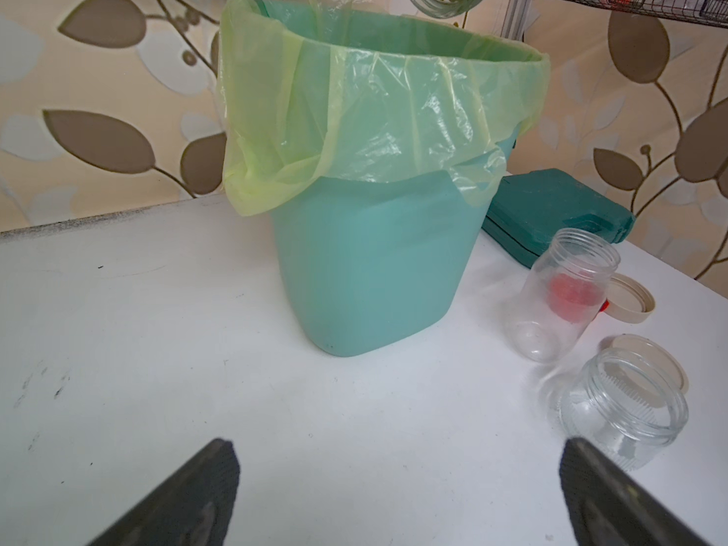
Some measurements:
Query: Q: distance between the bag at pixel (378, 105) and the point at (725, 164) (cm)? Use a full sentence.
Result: The distance of the bag at pixel (378, 105) from the point at (725, 164) is about 65.4 centimeters.
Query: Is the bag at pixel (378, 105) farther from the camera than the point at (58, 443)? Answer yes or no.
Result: no
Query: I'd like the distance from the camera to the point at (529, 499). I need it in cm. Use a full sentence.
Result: Along the camera's viewing axis, the point at (529, 499) is 25.7 centimeters out.
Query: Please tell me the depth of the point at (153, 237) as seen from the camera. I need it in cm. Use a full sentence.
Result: The camera sees the point at (153, 237) at a depth of 47.3 centimeters.
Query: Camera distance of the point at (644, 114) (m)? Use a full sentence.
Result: The range from the camera to the point at (644, 114) is 0.546 meters.
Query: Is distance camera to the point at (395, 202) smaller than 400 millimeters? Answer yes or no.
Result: yes
